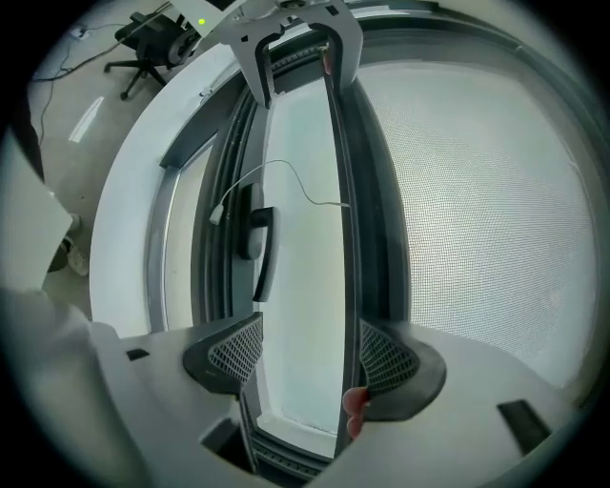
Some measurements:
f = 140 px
Input: Camera-to-point x=319, y=178 range?
Output: 7.9 in
Input: point x=330, y=214 or point x=274, y=183 nearer to camera
Output: Point x=330, y=214
Input: How far does point x=274, y=218 lie from the point of view of this shot?
Output: 7.2 in
Input: Let me check the distance from point x=330, y=214 to point x=274, y=218.
Output: 2.9 in
Input: Tell me if point x=237, y=210 is beyond 10 in from the camera.
Output: Nope
